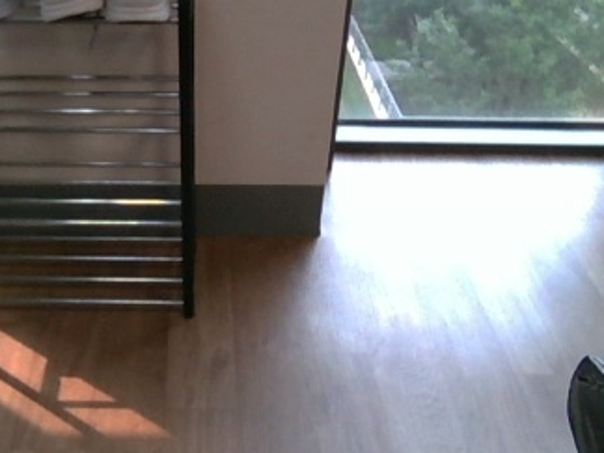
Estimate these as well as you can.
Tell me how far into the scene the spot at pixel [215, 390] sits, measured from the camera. 109.0 cm
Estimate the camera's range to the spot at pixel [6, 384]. 105.2 cm
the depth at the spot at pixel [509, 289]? 135.0 cm
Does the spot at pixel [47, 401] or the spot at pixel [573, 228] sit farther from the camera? the spot at pixel [573, 228]
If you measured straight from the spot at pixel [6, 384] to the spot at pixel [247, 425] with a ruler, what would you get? 35.9 cm
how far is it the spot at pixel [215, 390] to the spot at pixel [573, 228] 82.3 cm
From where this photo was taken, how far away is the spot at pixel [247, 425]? 104.2 cm
